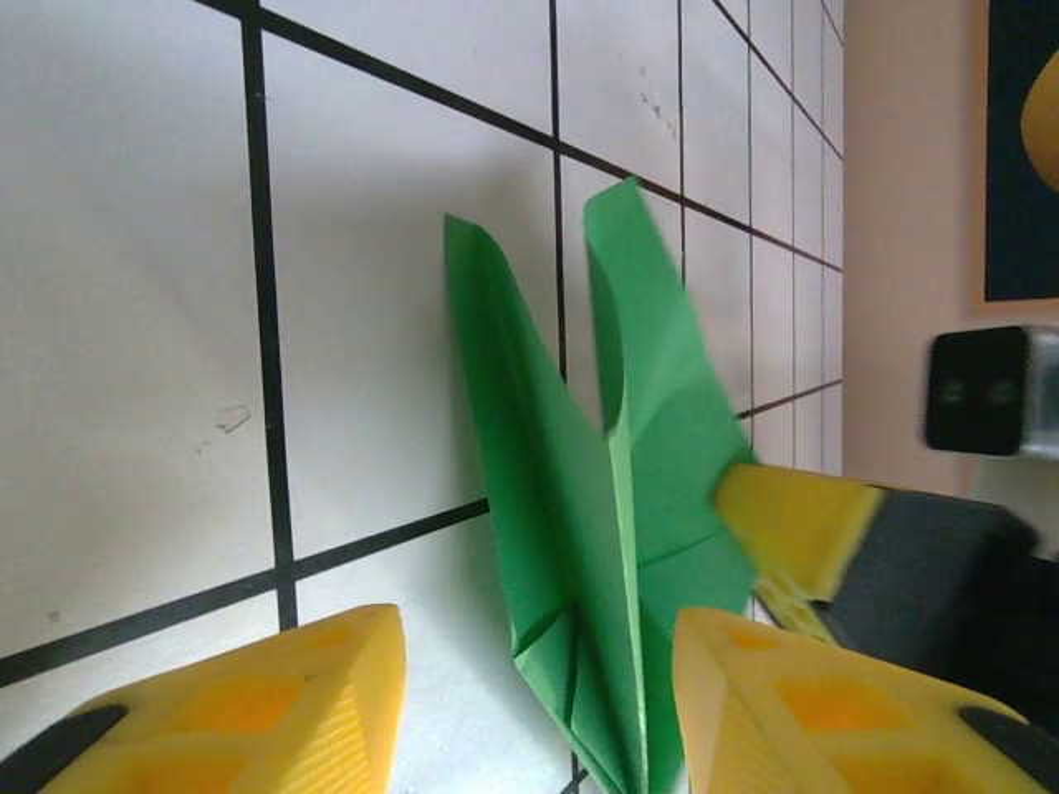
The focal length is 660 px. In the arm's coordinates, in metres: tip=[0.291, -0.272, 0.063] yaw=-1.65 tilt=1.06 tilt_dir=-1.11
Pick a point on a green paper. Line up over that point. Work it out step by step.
Green paper: pixel (586, 632)
Going straight down, the gripper lands at: (298, 583)
Offset right in the image ≈ 0.080 m
Offset up in the image ≈ -0.029 m
Image right, in the arm's axes = (cos(yaw), sin(yaw)) = (cos(-1.65), sin(-1.65)) = (-0.079, -0.997)
Image up, in the arm's axes = (-sin(yaw), cos(yaw)) = (0.997, -0.079)
Move = offset right × image right + offset up × image up = 0.080 × (-0.079, -0.997) + (-0.029) × (0.997, -0.079) = (-0.035, -0.077) m
Target = tip + move = (0.291, -0.272) + (-0.035, -0.077) = (0.256, -0.349) m
Distance to move = √((-0.035)² + (-0.077)²) = 0.085 m
Lined up before the move (within 0.02 m)? 0.085 ≥ 0.02, so no
